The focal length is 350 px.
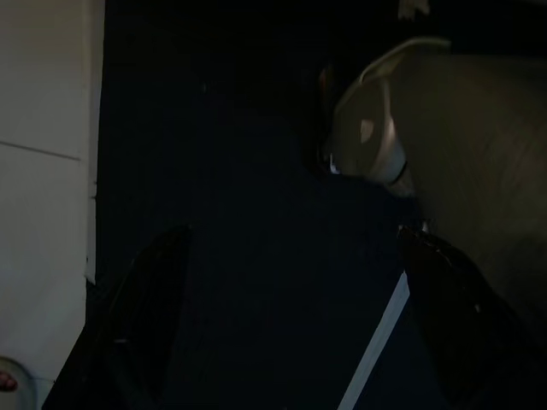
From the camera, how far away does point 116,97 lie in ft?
1.872

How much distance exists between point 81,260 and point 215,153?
35.7cm

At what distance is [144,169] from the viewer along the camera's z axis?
620 millimetres

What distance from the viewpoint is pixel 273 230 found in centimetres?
67.0

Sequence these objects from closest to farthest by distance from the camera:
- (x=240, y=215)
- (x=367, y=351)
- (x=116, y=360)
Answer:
(x=116, y=360) → (x=240, y=215) → (x=367, y=351)

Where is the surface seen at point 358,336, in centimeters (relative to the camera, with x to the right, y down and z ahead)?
(18.7, 30.3, 78.0)

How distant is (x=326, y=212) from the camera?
0.660 metres

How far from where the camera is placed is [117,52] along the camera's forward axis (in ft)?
1.786

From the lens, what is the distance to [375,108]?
0.754 feet

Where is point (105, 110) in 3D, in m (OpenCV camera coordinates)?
(-0.285, -0.154, 0.581)

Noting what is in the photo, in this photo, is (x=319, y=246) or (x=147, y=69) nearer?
(x=147, y=69)

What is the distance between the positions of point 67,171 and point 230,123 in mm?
310

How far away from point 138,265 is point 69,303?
784 millimetres

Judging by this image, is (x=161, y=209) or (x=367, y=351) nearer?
(x=161, y=209)

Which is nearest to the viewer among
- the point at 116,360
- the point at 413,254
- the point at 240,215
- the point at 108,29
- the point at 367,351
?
the point at 116,360

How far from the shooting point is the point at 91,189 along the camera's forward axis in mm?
635

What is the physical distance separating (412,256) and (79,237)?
2.327 ft

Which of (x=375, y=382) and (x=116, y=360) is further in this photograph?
(x=375, y=382)

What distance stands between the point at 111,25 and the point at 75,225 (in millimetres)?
366

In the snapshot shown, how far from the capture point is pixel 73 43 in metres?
0.542

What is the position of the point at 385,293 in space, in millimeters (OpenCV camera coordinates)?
(233, 194, 735)

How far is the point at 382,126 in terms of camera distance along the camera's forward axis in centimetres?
21.9
